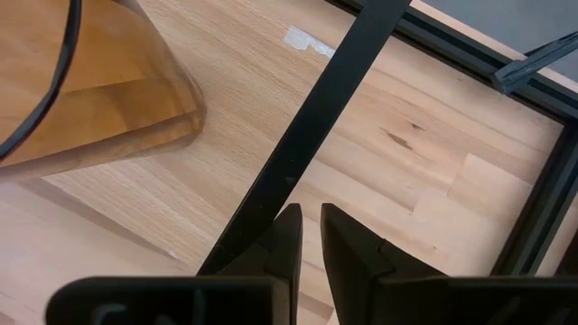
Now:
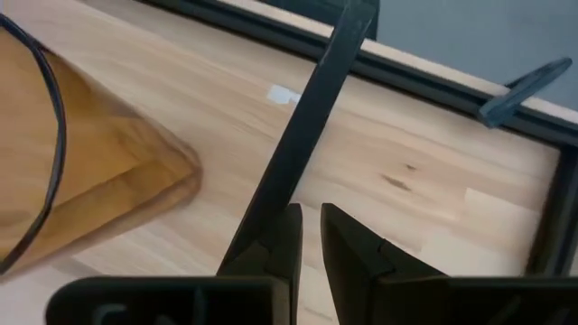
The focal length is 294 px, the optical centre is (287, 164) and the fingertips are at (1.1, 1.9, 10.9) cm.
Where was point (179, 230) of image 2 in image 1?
[175, 171]
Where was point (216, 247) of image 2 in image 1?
[214, 193]
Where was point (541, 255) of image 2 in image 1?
[525, 226]
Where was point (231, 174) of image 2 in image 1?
[235, 117]
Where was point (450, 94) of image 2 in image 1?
[469, 54]
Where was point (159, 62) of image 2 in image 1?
out of view
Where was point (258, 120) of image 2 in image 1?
[271, 62]
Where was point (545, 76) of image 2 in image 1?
[566, 45]
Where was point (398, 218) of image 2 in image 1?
[397, 177]
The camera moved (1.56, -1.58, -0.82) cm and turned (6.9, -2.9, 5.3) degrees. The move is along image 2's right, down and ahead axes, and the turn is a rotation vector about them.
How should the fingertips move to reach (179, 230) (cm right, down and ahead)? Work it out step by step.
Match in image 1: (175, 171)
Lens distortion: small
With the camera's turn undone = (175, 171) rotated by (-6.9, 2.9, -5.3) degrees = (193, 216)
Parallax in x = 193 - 179 = 14 px
Pixels from centre = 193 - 287 = -94 px
Depth = (focal length * move right - pixels from centre * move ahead) / parallax = (294 * 1.56 - (-94) * (-0.82)) / 14 = (458.64 - 77.08) / 14 = 381.56 / 14 = 27.3 cm
Right of the camera = (x - centre x) * depth / focal length = (179 - 287) * 27.3 / 294 = -10.0 cm
Down from the camera = (y - centre y) * depth / focal length = (230 - 164) * 27.3 / 294 = 6.1 cm
Offset = (right, down, depth) - fingertips = (-10.0, 6.1, 27.3) - (1.1, 1.9, 10.9) = (-11.1, 4.2, 16.4) cm
Would closing now pinch that exact spot? no
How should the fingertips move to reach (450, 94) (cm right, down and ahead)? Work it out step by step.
Match in image 1: (469, 54)
Lens distortion: small
With the camera's turn undone = (469, 54) rotated by (-6.9, 2.9, -5.3) degrees = (473, 73)
Parallax in x = 473 - 450 = 23 px
Pixels from centre = 473 - 287 = 186 px
Depth = (focal length * move right - pixels from centre * move ahead) / parallax = (294 * 1.56 - 186 * (-0.82)) / 23 = (458.64 - (-152.52)) / 23 = 611.16 / 23 = 26.6 cm
Right of the camera ≈ 14.9 cm
Down from the camera ≈ -6.4 cm
Offset = (right, down, depth) - fingertips = (14.9, -6.4, 26.6) - (1.1, 1.9, 10.9) = (13.8, -8.3, 15.7) cm
Would closing now pinch that exact spot? no
